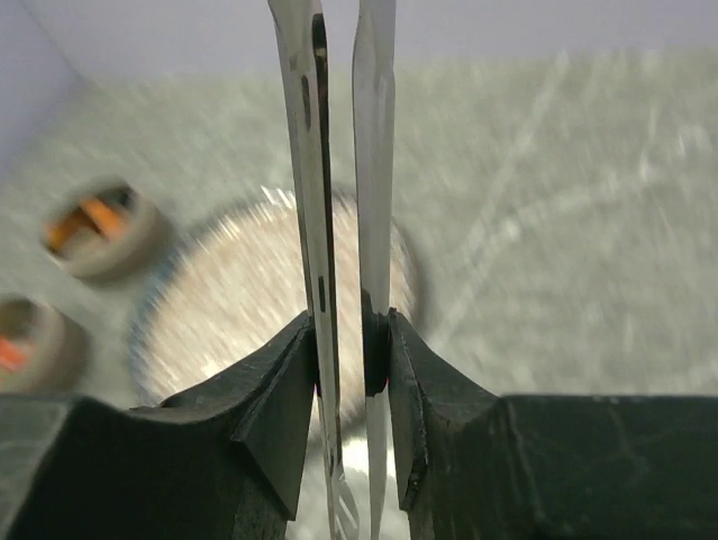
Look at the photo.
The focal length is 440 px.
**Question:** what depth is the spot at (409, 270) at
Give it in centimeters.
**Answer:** Somewhere near 39.4 centimeters.

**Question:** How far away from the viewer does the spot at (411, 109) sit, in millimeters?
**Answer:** Looks like 561 millimeters.

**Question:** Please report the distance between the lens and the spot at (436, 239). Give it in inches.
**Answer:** Depth: 17.0 inches.

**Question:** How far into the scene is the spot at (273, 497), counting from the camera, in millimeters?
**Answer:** Close to 88 millimeters.

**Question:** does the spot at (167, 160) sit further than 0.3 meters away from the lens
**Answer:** Yep.

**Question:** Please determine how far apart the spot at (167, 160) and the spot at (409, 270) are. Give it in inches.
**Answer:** Straight line: 16.8 inches.

